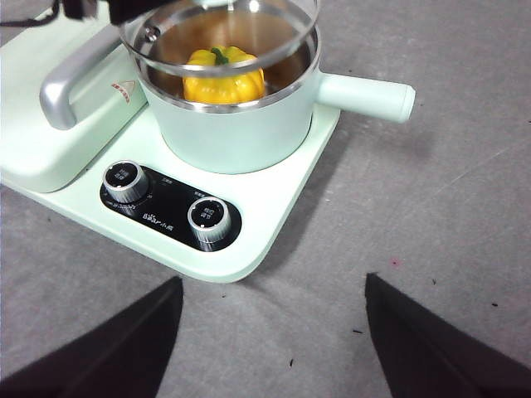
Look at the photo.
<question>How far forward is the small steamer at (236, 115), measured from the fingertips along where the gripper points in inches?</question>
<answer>Roughly 7.2 inches ahead of the tips.</answer>
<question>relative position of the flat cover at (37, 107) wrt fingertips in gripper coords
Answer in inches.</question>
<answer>Move the gripper 8.5 inches to the left, 1.0 inches up and 9.7 inches forward.</answer>
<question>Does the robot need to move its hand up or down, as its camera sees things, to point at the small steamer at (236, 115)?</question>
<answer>Go up.</answer>
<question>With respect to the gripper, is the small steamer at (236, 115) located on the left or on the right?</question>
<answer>Left.</answer>
